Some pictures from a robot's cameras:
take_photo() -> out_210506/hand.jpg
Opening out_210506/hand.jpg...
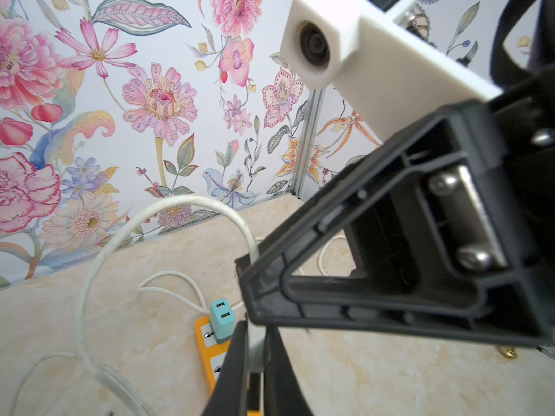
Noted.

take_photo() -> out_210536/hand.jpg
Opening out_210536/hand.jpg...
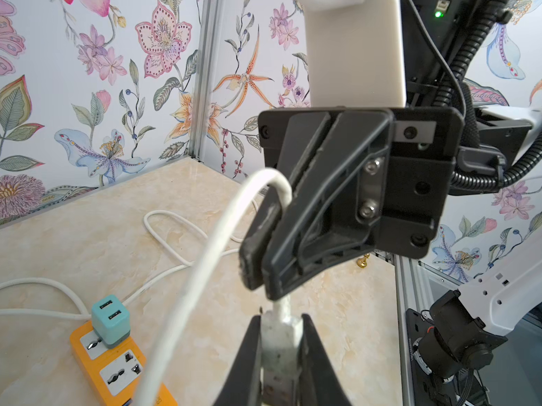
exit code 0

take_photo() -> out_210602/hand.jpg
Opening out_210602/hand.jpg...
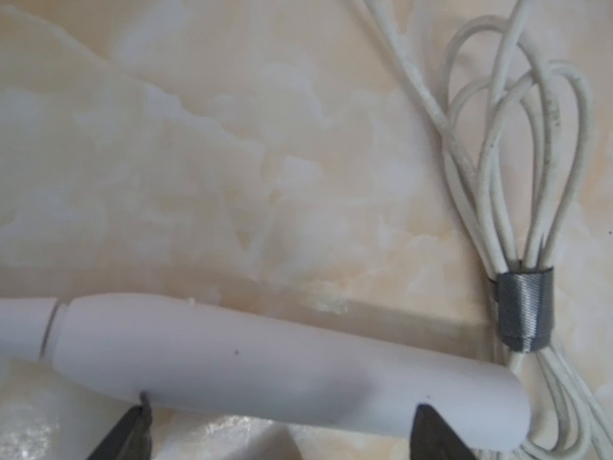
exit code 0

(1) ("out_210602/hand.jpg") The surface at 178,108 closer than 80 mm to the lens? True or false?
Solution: false
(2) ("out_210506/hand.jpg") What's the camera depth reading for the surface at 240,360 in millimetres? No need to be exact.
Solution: 73 mm
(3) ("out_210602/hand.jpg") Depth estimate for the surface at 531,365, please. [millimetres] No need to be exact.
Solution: 167 mm
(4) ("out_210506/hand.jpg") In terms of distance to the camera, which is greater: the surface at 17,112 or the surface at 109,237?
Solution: the surface at 109,237
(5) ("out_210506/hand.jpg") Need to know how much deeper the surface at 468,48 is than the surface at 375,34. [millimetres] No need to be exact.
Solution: 430 mm
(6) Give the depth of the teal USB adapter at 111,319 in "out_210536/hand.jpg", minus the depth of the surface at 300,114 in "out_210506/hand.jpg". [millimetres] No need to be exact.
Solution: -488 mm
